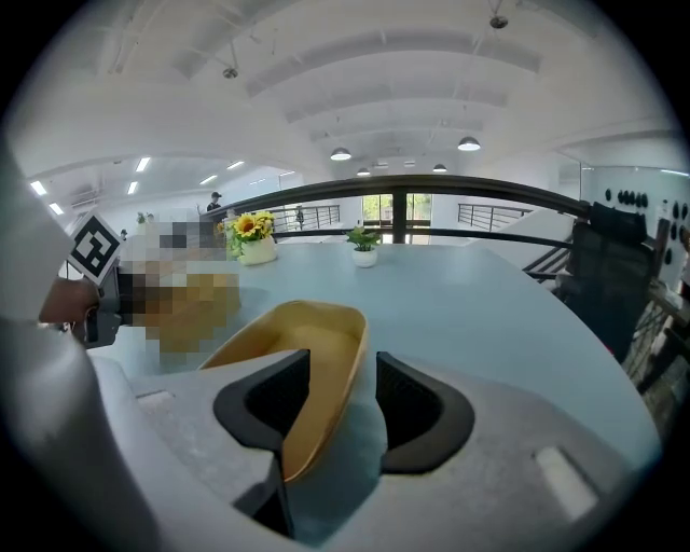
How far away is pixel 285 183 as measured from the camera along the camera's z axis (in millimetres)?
5140

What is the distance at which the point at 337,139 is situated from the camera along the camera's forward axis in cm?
415.9

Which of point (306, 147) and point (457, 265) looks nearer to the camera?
point (457, 265)

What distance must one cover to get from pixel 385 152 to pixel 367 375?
6377 millimetres

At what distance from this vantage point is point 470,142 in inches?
89.99

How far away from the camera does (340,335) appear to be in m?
0.182

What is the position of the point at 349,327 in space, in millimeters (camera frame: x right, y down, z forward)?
(11, 61, 180)

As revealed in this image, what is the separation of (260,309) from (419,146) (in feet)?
20.383

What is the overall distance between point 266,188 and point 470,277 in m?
6.462

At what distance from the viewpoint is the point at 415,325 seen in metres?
0.199

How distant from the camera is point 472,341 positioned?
0.512 ft

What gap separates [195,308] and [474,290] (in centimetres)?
46.0

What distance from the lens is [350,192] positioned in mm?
672

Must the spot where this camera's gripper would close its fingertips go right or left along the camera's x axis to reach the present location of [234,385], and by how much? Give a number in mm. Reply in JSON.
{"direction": "left", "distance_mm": 40}

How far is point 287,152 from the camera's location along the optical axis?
148.00 inches

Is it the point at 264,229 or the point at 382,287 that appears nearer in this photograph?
the point at 382,287

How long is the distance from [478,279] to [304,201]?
767mm

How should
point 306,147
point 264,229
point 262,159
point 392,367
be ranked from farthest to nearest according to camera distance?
1. point 306,147
2. point 262,159
3. point 264,229
4. point 392,367

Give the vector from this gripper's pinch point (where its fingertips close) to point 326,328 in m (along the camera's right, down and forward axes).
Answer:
(-0.009, 0.010, 0.076)

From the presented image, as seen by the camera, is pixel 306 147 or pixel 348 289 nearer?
pixel 348 289

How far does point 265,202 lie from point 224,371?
93.2 cm

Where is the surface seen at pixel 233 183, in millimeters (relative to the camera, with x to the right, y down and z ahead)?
(-3903, -3283, 4917)

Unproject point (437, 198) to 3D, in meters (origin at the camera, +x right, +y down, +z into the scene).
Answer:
(3.419, -2.638, 4.995)

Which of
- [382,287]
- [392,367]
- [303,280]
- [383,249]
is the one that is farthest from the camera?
[383,249]

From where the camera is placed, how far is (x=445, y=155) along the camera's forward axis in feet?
13.727

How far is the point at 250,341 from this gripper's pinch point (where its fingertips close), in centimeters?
9.8

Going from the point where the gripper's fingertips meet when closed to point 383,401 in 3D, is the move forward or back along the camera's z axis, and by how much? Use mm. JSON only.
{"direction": "back", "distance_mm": 18}
